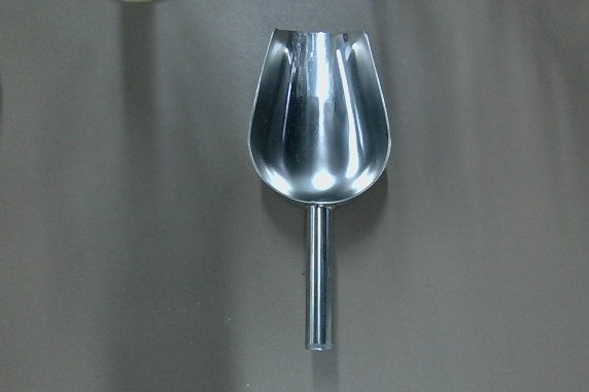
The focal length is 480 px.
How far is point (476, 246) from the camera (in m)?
0.361
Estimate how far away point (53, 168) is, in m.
0.352
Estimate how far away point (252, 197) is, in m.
0.357
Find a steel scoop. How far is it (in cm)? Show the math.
Pixel: (318, 135)
Endpoints: (312, 350), (323, 32)
Apparent size = sqrt((323 - 312)**2 + (350 - 32)**2) = 318 px
Real size ~ 23.0 cm
Depth = focal length * real size / apparent size = 480 * 23.0 / 318 = 34.7 cm
